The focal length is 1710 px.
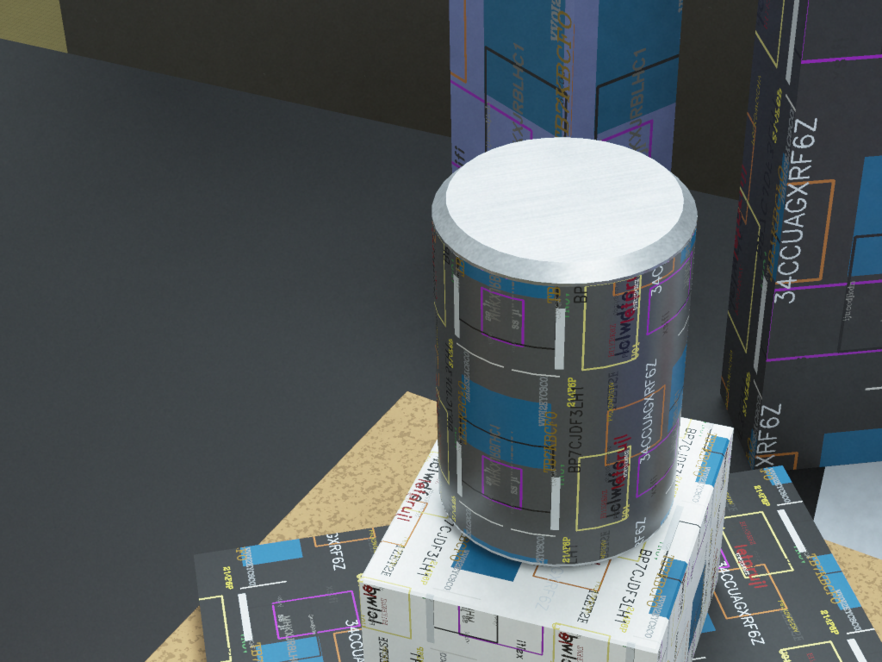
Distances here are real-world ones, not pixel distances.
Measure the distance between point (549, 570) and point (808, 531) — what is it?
0.154 metres

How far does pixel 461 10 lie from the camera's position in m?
0.844

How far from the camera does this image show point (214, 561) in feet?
2.034

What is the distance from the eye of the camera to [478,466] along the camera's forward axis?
1.630 feet

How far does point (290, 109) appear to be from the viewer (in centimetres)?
105.0

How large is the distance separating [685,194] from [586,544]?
4.23 inches

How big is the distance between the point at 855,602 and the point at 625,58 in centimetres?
31.1

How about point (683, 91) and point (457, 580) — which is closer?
point (457, 580)

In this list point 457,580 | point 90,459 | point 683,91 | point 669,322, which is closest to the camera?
point 669,322

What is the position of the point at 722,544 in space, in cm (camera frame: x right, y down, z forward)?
(10.3, 7.8, 62.2)

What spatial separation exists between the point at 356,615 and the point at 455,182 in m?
0.185

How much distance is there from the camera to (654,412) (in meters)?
0.485

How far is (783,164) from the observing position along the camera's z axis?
67.8 cm

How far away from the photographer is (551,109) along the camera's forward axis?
812 mm

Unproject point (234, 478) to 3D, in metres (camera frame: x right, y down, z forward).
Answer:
(-0.093, 0.067, 0.771)

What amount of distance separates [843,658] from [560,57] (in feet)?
1.083

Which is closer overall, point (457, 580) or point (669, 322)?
point (669, 322)

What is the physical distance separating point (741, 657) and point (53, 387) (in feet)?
1.286

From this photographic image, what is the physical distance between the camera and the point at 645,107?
0.831 meters

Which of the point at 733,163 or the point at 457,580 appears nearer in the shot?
the point at 457,580

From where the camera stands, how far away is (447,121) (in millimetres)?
1342

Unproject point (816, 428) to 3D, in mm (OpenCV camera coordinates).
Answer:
(166, 43, 753)

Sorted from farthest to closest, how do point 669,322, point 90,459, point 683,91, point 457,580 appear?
point 683,91, point 90,459, point 457,580, point 669,322
